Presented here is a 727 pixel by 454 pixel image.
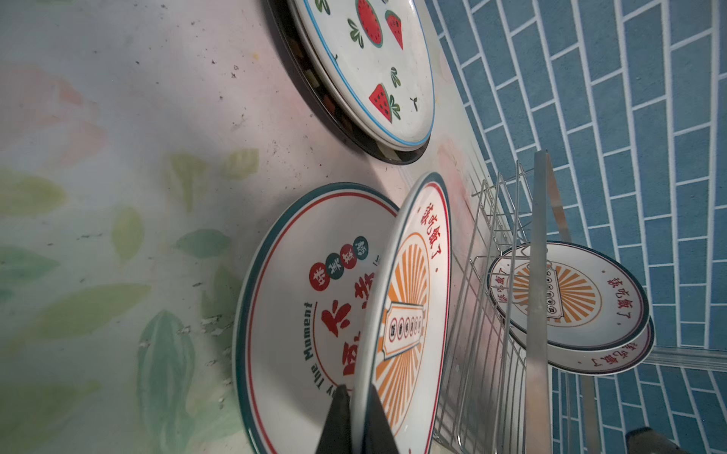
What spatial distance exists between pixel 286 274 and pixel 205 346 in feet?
0.180

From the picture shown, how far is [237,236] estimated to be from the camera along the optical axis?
156 millimetres

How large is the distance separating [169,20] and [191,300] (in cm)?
14.8

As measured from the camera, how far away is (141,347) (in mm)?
118

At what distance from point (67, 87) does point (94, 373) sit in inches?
4.61

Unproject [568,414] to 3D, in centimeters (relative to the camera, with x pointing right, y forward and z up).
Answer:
(58.7, 69.0, -41.9)

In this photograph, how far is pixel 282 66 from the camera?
0.643 ft

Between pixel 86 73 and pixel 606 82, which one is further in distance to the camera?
pixel 606 82

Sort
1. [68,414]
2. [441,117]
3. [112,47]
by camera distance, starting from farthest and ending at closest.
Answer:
1. [441,117]
2. [112,47]
3. [68,414]

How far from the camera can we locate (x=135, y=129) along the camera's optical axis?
128mm

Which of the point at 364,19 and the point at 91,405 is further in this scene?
the point at 364,19

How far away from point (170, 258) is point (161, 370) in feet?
0.164

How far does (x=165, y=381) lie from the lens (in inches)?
4.81

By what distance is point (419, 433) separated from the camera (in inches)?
6.44

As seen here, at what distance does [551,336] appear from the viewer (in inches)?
13.34

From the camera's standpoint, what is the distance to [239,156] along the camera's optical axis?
163 mm

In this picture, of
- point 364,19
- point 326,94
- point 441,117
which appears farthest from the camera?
point 441,117

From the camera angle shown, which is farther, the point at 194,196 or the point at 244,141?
the point at 244,141

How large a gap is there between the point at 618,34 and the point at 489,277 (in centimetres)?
37.4

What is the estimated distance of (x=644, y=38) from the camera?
363 mm

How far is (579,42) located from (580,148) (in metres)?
0.165

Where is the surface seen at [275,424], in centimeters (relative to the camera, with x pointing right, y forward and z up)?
(-4.3, 13.9, -9.0)

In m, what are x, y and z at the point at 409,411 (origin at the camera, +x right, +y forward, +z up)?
(0.035, 0.158, -0.094)
